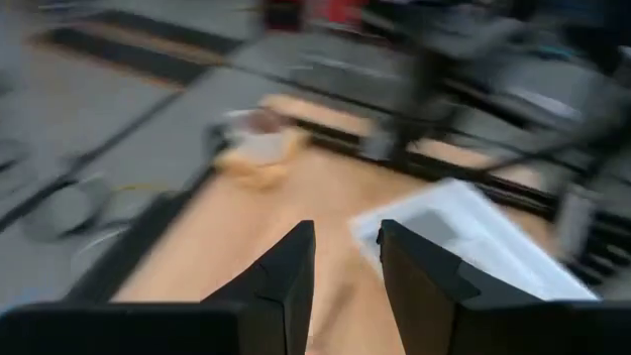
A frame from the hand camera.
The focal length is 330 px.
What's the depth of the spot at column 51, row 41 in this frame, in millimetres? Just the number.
2562

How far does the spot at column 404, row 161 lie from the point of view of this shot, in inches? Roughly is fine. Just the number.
31

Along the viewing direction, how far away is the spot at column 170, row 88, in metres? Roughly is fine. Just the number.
2.36

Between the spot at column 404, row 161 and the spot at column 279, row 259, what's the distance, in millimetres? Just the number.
751

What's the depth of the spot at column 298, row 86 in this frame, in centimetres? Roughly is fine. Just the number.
262

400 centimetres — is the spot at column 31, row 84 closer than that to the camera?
Yep

